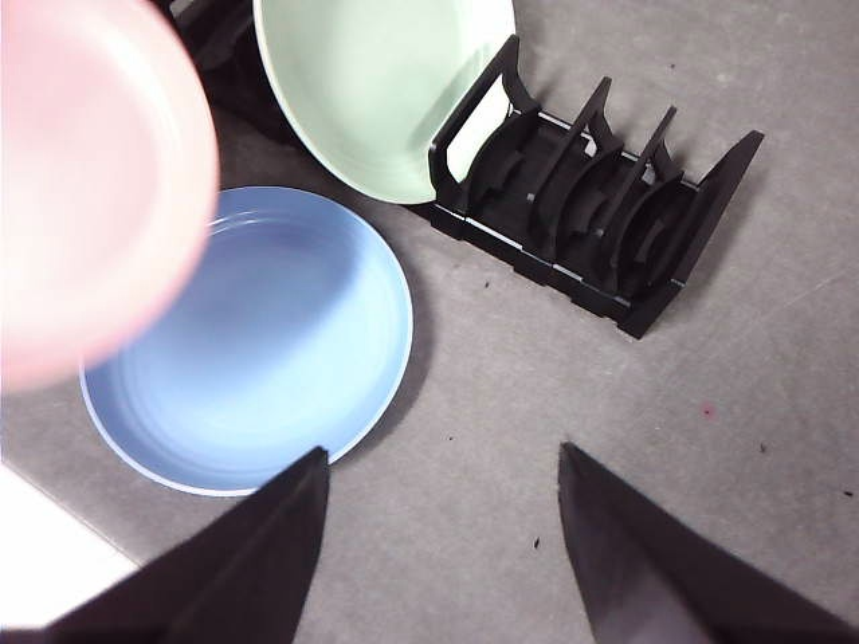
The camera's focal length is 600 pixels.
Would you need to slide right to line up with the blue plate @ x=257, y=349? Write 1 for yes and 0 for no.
0
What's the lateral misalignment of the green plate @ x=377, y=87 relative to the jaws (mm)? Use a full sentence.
The side offset from the fingertips to the green plate @ x=377, y=87 works out to 40 millimeters to the left.
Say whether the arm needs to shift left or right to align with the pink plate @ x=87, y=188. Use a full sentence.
The lateral correction needed for the pink plate @ x=87, y=188 is to the left.
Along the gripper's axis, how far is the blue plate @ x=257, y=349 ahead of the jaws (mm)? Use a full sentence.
For the fingertips to be even with the blue plate @ x=257, y=349, the arm must advance 247 millimeters.
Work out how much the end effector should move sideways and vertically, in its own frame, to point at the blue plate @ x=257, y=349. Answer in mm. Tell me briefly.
Go 116 millimeters to the left and 84 millimeters down.
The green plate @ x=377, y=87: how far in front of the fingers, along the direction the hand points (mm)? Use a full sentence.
The approach depth from the fingertips to the green plate @ x=377, y=87 is about 312 millimeters.
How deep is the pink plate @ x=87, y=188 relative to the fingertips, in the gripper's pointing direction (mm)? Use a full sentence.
Looking down the gripper's axis, the fingertips are behind the pink plate @ x=87, y=188 by 178 millimeters.
